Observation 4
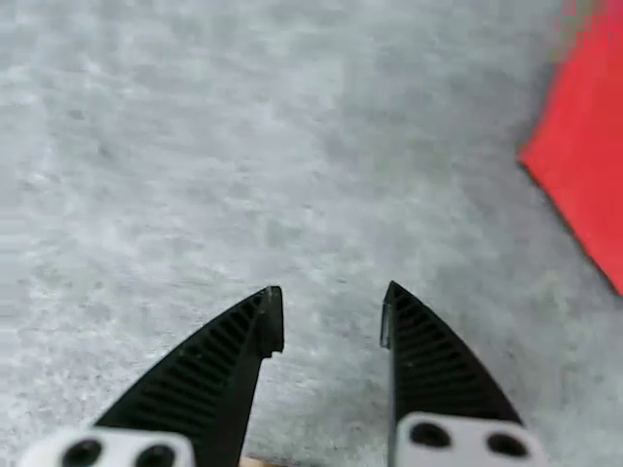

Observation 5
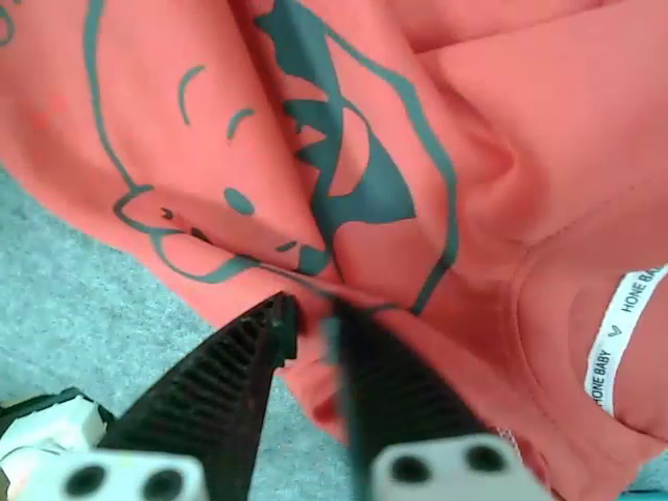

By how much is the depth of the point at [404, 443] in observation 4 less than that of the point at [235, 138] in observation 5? 5.6 cm
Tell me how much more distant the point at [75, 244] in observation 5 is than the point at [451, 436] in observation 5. 9.3 cm
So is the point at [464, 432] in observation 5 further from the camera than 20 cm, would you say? no
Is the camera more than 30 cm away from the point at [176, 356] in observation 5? no
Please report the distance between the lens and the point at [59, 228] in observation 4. 20.8 cm
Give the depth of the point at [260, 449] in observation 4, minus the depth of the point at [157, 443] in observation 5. 15.5 cm
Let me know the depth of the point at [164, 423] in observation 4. 8.1 cm
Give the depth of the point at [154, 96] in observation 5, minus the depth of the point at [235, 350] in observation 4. 2.7 cm
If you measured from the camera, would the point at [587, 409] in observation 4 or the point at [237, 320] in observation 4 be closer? the point at [237, 320] in observation 4
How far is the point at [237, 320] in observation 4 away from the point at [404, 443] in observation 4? 5.5 cm
